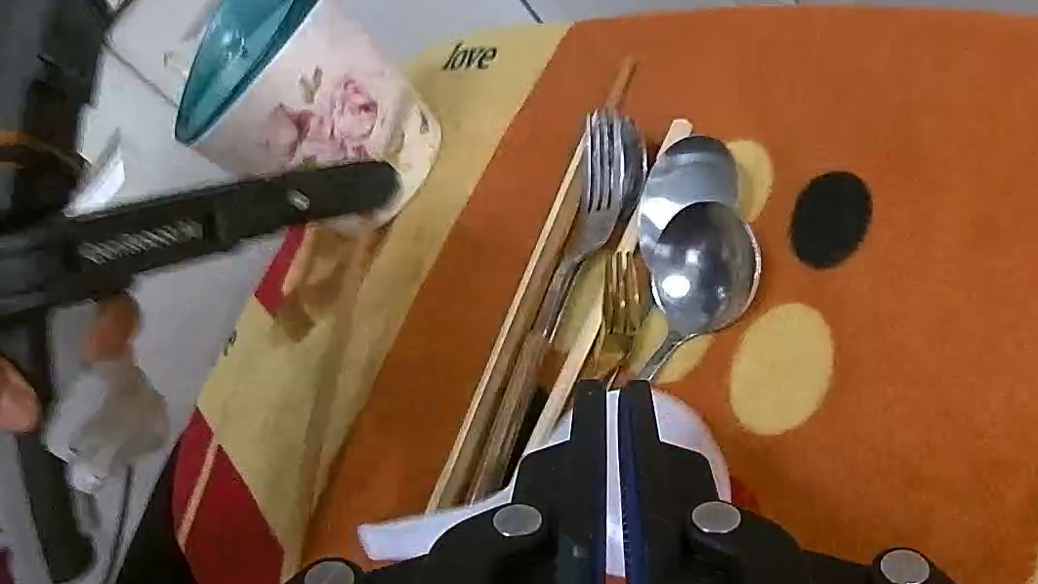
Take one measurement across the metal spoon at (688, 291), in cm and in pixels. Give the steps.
Physical span ~ 3.1 cm
Edges: (652, 288), (752, 298)
Span in pixels = sqrt((752 - 652)**2 + (298 - 288)**2) = 100 px
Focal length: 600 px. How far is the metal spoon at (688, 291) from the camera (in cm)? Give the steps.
Depth = focal length * physical span / span in pixels = 600 * 3.1 / 100 = 18.6 cm
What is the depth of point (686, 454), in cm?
9.9
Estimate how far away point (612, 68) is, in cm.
28.6
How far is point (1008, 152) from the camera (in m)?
0.161
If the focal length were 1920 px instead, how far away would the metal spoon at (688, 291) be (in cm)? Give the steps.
Depth = focal length * physical span / span in pixels = 1920 * 3.1 / 100 = 59.5 cm
